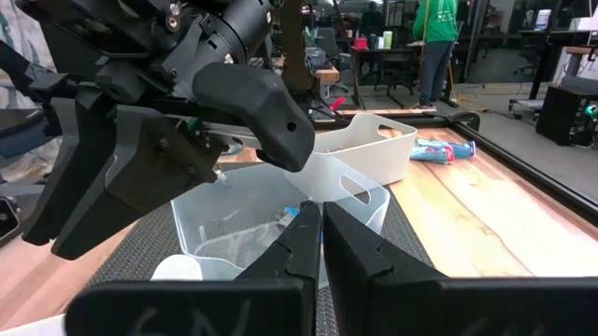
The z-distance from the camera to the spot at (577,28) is 3322 mm.
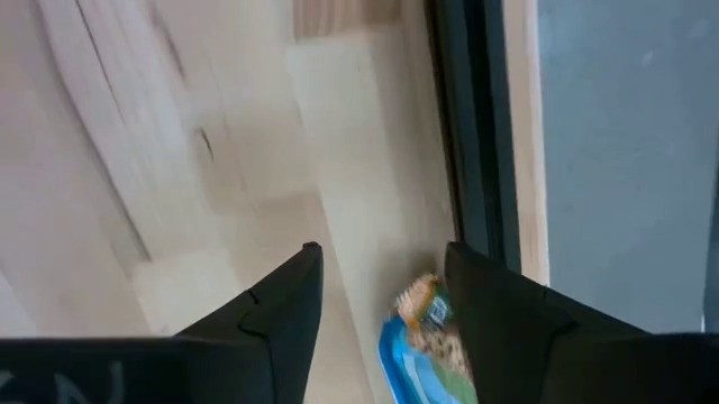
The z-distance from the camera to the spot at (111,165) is 138 mm.
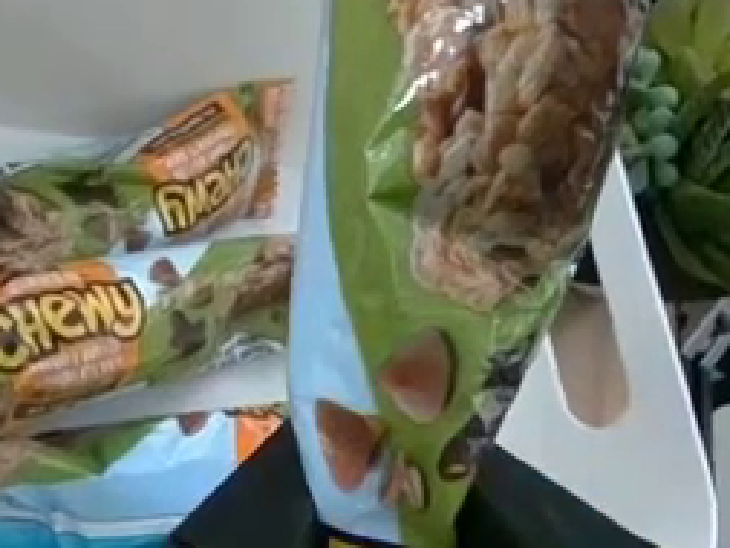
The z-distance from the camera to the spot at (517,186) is 72 mm.
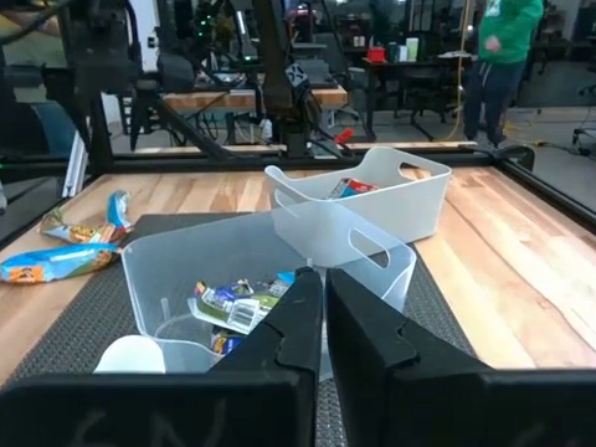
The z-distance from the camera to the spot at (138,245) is 322 mm.
